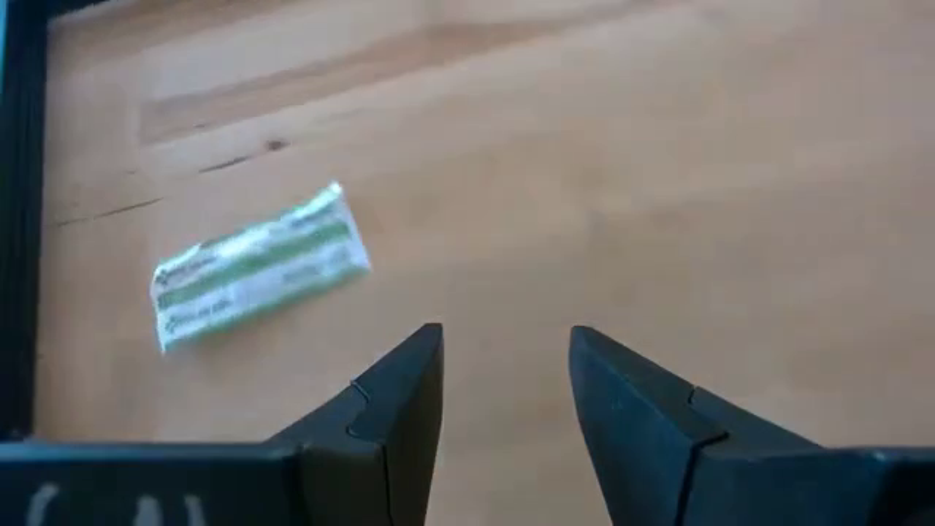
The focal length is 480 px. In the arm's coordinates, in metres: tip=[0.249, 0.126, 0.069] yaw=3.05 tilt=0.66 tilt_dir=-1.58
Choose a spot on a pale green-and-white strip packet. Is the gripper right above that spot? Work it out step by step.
Pale green-and-white strip packet: at (257, 266)
Going straight down, the gripper lands at: (511, 375)
Gap right in the image ≈ -0.105 m
Gap up in the image ≈ 0.047 m
Image right, in the arm's axes = (cos(yaw), sin(yaw)) = (cos(3.05), sin(3.05)) = (-0.996, 0.091)
Image up, in the arm's axes = (-sin(yaw), cos(yaw)) = (-0.091, -0.996)
Move = gap right × image right + gap up × image up = -0.105 × (-0.996, 0.091) + 0.047 × (-0.091, -0.996) = (0.100, -0.056) m
Target = tip + move = (0.249, 0.126) + (0.100, -0.056) = (0.349, 0.070) m
Length of the move = √(0.100² + (-0.056)²) = 0.115 m
Lined up (within 0.02 m)? 0.115 ≥ 0.02, so no
